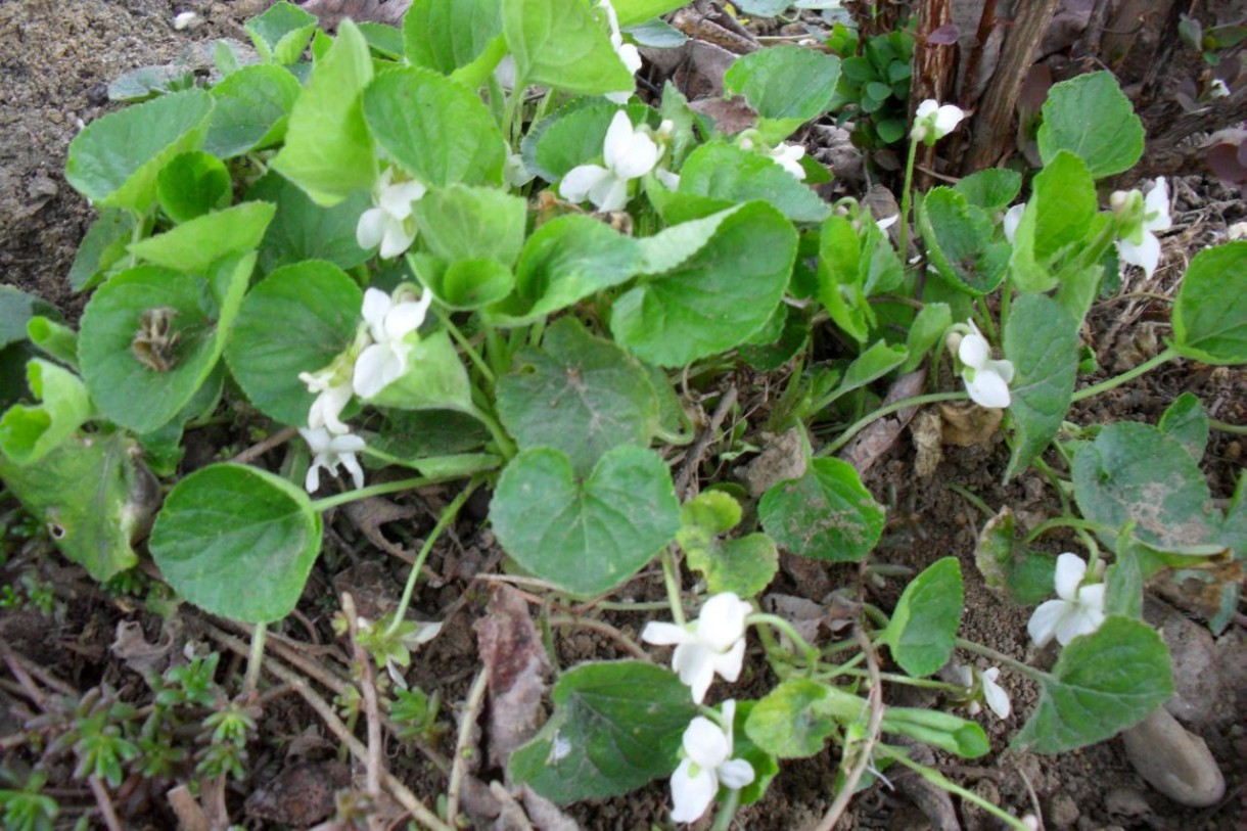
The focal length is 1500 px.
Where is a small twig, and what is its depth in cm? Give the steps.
Pixel: (369, 704)
Edges: (347, 592), (377, 826)
Size in pixels = √((377 - 347)² + (826 - 592)²) = 236 px
Real size ≈ 4.9 cm
Distance = focal length × real size / size in pixels = 1500 × 4.9 / 236 = 31.1 cm
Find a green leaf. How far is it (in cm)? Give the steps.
Pixel: (605, 731)
Edges: (517, 781), (685, 687)
Size in pixels = √((685 - 517)² + (781 - 687)²) = 193 px
Real size ≈ 4.0 cm
Distance = focal length × real size / size in pixels = 1500 × 4.0 / 193 = 31.1 cm
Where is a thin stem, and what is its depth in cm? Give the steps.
Pixel: (424, 554)
Edges: (385, 635), (472, 479)
Size in pixels = √((472 - 385)² + (635 - 479)²) = 179 px
Real size ≈ 4.1 cm
Distance = focal length × real size / size in pixels = 1500 × 4.1 / 179 = 34.4 cm
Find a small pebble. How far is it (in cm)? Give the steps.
Pixel: (1173, 762)
Edges: (1135, 725), (1219, 800)
Size in pixels = √((1219 - 1135)² + (800 - 725)²) = 113 px
Real size ≈ 2.6 cm
Distance = focal length × real size / size in pixels = 1500 × 2.6 / 113 = 34.5 cm
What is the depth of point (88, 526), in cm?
32.7
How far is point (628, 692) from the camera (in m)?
0.309
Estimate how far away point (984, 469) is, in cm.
38.6
